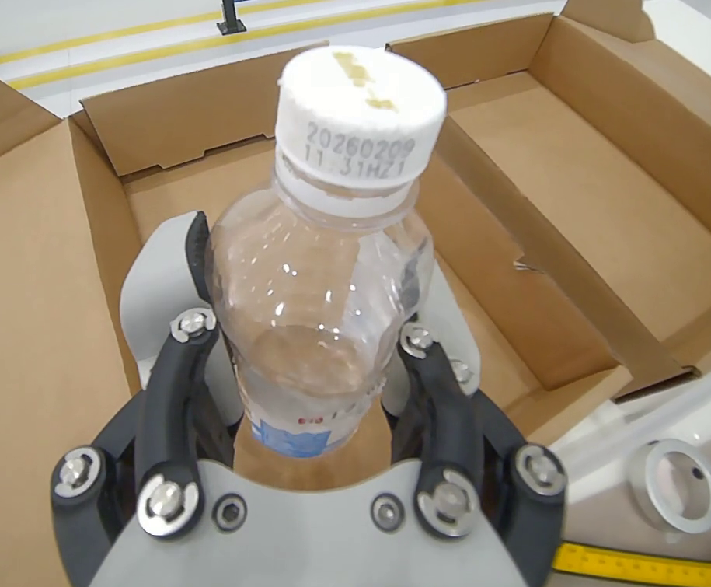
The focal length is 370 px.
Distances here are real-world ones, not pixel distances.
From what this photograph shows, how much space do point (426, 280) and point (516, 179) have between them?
0.905 feet

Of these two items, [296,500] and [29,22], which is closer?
[296,500]

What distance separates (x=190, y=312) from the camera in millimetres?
95

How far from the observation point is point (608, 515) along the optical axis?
0.22 meters

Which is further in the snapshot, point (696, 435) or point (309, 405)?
point (696, 435)

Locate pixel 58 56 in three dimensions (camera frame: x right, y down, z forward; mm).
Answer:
(-1489, -1181, 1565)

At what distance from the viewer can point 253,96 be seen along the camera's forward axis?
0.28 metres

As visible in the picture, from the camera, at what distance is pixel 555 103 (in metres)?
0.39

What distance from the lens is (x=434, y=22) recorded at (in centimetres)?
209.9

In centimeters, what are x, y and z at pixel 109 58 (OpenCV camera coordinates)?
(-122.2, -116.4, 160.1)

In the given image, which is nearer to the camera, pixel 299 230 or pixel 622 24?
pixel 299 230

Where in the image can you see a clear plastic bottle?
[325,273]

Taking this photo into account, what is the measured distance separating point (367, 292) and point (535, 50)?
0.45 meters

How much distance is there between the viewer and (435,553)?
0.06m

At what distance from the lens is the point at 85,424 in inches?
6.01

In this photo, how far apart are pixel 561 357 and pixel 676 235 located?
0.20 meters

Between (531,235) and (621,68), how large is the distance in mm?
248

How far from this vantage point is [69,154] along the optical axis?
212 millimetres
